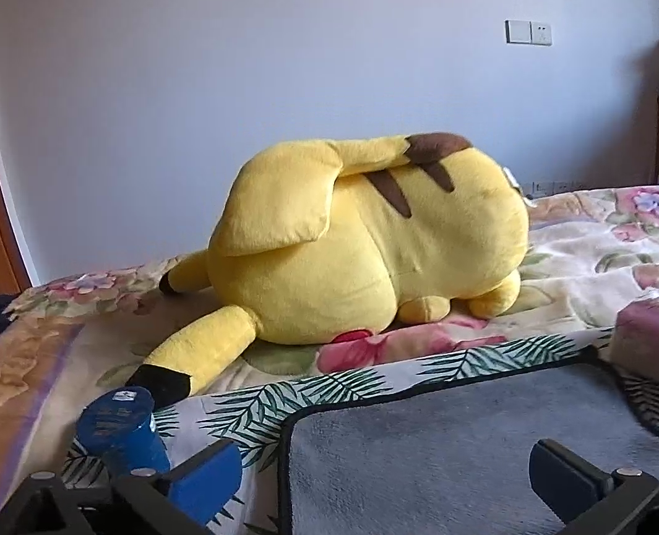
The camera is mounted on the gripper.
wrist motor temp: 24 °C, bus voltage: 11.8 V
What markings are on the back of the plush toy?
It has brown stripes across its back.
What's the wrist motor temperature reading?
The wrist motor is at 24 °C.
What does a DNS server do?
Translates domain names into IP addresses
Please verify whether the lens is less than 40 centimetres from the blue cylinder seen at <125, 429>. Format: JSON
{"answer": true}
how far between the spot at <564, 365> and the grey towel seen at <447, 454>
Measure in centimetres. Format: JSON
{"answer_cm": 16.8}
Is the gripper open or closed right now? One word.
Open
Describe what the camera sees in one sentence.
A big yellow plush toy lies facing away on a floral bedspread, with a blue cylindrical container and a grey mat in front of it and the gripper's two jaws at the bottom of the frame.
